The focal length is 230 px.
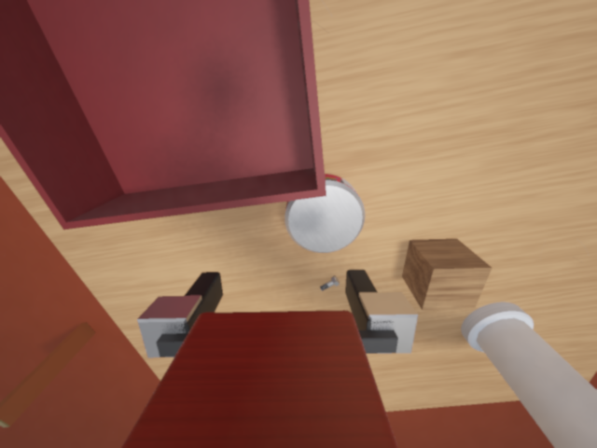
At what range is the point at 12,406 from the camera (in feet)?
3.952

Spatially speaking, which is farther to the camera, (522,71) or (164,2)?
(522,71)

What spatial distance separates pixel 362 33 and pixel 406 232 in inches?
8.31

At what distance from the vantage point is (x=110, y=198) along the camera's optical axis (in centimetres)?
24.2

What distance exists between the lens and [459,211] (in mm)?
270

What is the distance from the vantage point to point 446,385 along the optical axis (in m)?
0.430

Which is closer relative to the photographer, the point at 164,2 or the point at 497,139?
the point at 164,2

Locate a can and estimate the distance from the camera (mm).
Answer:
[326,217], 237 mm

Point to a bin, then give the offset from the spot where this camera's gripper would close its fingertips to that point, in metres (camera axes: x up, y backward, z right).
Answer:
(160, 105), offset (0.154, -0.065, -0.123)

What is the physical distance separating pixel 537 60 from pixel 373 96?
14.5 centimetres

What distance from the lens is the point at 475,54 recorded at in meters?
0.202

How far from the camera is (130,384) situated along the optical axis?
6.491ft

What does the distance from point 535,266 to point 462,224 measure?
0.438 feet

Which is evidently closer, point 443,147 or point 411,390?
point 443,147

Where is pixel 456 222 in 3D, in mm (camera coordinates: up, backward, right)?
(2, -277, 192)

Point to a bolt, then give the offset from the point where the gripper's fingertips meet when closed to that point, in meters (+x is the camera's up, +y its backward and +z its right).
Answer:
[330,283], offset (-0.040, -0.154, 0.054)

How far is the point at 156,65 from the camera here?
0.206m

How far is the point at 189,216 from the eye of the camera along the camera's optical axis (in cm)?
27.6

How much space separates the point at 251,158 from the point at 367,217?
0.150 meters

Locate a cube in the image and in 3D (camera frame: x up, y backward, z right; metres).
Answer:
(444,274), at (-0.053, -0.239, 0.153)

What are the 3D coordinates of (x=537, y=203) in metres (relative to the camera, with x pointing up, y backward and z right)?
(0.023, -0.265, 0.278)
